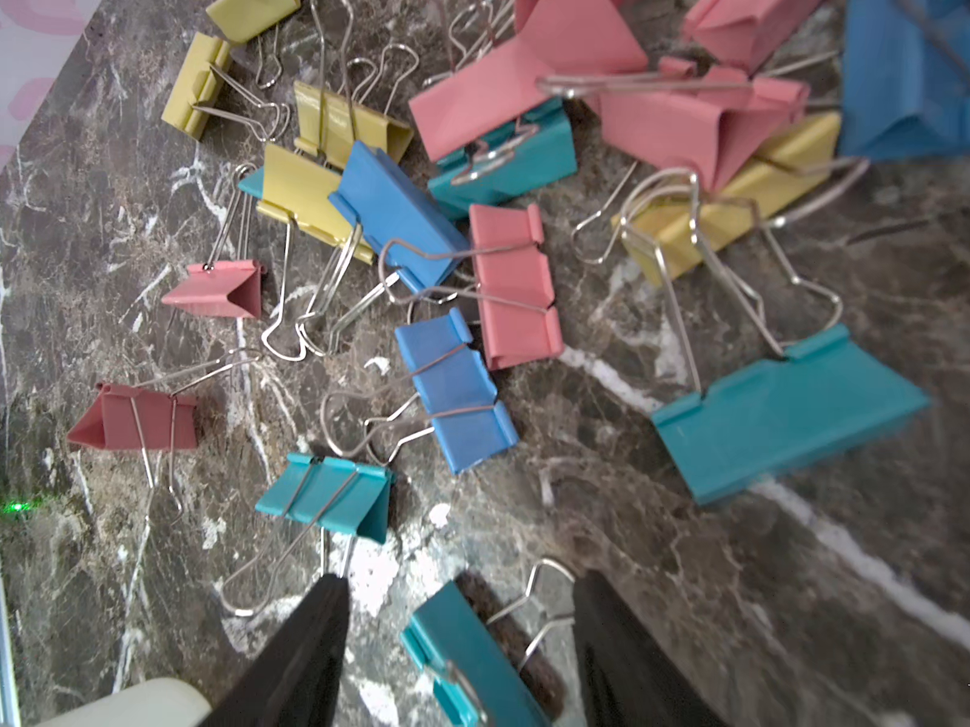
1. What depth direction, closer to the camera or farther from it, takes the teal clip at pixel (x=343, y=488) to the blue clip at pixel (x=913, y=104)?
Closer.
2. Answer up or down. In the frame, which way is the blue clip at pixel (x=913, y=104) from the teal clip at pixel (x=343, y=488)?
Up.
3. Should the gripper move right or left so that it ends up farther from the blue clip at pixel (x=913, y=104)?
Left.
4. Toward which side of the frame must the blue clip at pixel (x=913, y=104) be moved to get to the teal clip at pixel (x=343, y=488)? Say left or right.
Left.
